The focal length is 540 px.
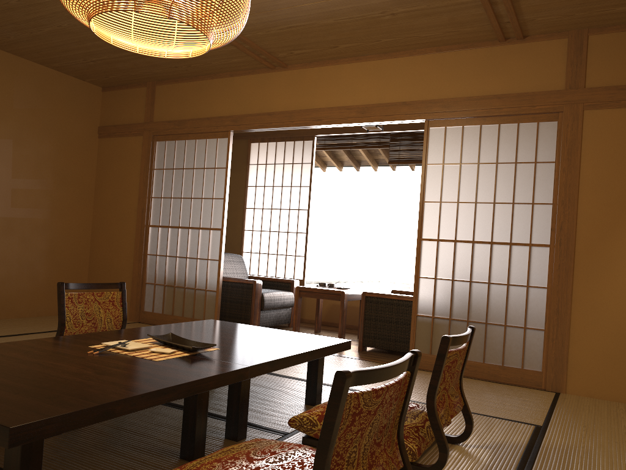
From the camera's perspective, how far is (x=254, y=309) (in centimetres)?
535

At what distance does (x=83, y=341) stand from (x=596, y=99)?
3.50 m

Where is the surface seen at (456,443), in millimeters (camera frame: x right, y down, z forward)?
(653, 899, 2469)

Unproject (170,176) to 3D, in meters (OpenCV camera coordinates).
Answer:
(-2.41, -1.17, 9.19)

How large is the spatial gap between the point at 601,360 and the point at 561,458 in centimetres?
146

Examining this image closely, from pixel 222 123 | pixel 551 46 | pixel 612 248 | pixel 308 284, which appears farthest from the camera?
pixel 308 284

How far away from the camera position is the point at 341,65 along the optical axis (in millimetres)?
4617

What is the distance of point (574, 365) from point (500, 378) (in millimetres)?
507

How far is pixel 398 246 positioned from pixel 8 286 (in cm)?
875

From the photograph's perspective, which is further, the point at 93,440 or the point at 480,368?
the point at 480,368

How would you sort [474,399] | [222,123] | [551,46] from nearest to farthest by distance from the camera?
[474,399] < [551,46] < [222,123]

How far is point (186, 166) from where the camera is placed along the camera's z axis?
9123 mm

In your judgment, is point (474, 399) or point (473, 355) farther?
point (473, 355)

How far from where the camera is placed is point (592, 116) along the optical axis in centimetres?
369

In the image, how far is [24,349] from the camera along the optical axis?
219cm

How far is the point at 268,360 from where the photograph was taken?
2304 mm

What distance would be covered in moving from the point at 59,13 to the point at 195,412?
11.3 ft

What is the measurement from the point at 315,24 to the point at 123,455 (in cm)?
316

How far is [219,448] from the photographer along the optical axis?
2.23 m

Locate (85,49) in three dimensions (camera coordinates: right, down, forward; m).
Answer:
(-2.03, -1.75, 4.83)

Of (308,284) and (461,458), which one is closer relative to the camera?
(461,458)

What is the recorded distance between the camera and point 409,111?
14.1ft

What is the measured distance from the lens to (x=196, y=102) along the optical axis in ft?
17.6
